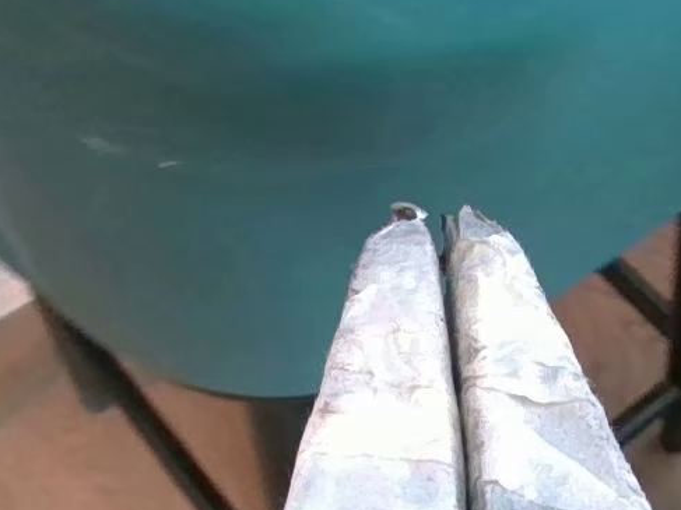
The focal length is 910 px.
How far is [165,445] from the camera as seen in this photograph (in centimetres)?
65.2

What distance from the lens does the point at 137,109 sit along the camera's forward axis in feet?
0.489

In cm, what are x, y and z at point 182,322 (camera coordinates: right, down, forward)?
(-3.9, 1.7, 22.8)

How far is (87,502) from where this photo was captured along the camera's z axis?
82.0cm

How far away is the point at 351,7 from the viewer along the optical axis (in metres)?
0.130

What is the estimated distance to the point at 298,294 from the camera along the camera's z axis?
0.690 feet

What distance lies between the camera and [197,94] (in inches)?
5.65

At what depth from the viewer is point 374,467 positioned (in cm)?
8.8

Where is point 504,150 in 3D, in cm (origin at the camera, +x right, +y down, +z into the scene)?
(3.1, -2.0, 17.3)

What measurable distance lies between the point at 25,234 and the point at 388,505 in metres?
0.147

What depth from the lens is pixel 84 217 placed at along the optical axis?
190mm

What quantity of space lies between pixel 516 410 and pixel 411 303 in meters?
0.023

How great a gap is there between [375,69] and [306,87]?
11 mm

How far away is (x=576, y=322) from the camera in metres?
0.901

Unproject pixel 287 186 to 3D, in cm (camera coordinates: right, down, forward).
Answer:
(-1.0, -1.2, 16.8)

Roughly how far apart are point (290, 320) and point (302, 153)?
7.3cm

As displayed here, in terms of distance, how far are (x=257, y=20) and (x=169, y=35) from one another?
0.013m

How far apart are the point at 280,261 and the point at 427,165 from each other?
44 millimetres
